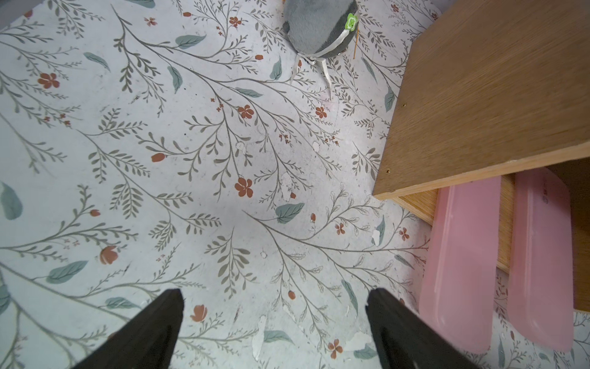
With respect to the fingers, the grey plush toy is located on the right.
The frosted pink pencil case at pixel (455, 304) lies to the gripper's right.
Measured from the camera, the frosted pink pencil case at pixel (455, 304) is 20.6cm away.
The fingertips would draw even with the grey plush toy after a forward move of 18.0cm.
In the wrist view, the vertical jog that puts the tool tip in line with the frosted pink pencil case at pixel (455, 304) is 10.6cm down.
